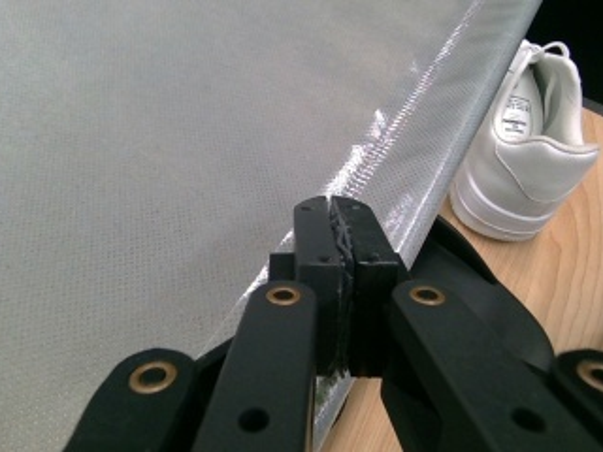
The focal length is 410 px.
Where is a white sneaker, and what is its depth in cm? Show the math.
Pixel: (528, 162)
Edges: (490, 235), (575, 68)
Size in the image = sqrt((575 - 490)^2 + (235 - 68)^2) = 187 px
True size ≈ 14.5 cm
Distance = focal length * true size / size in the image = 410 * 14.5 / 187 = 31.8 cm
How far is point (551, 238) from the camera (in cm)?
36.5
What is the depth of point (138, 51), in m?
0.150
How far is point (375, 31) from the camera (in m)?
0.170
